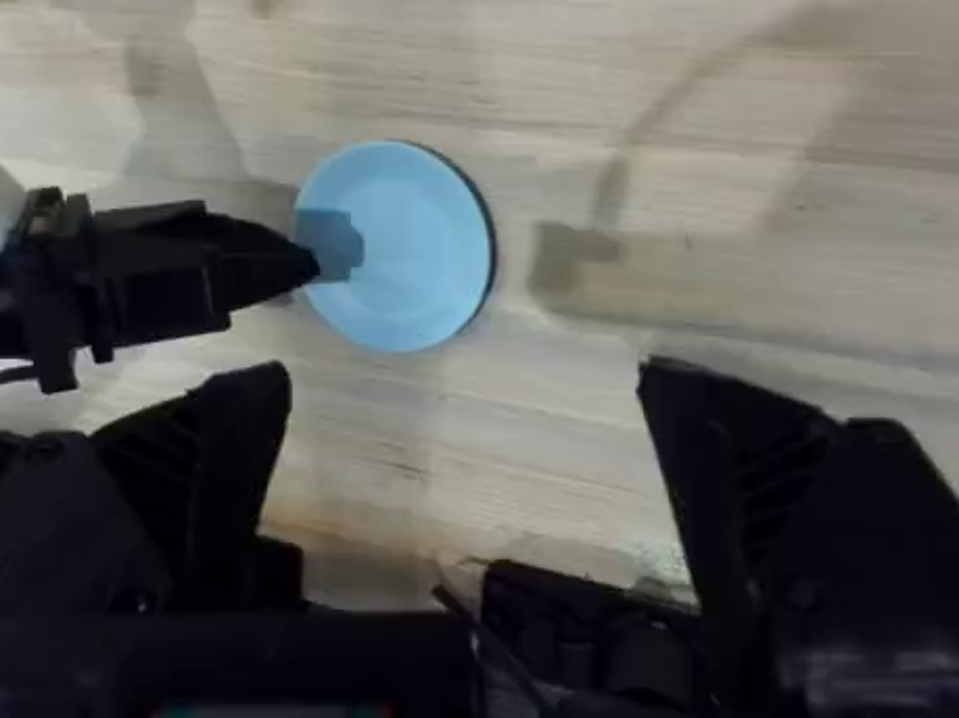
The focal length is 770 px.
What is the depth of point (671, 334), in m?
0.382
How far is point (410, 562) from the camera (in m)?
0.468
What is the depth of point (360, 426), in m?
0.454
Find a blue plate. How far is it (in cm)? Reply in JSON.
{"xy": [389, 209], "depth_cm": 40.6}
